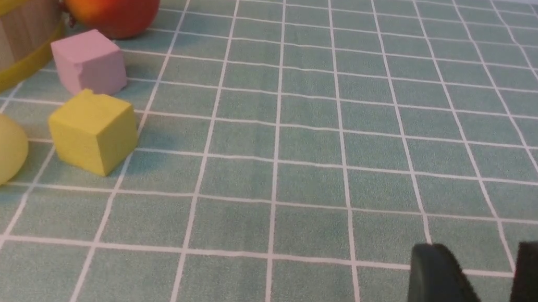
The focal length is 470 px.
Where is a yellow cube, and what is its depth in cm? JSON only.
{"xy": [93, 123], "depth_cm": 28.0}
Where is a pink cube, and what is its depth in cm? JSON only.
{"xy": [88, 56], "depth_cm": 33.0}
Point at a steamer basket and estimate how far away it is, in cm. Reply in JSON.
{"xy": [7, 22], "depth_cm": 32.9}
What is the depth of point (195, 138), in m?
0.332
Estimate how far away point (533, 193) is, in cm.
32.5
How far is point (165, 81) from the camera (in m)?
0.378
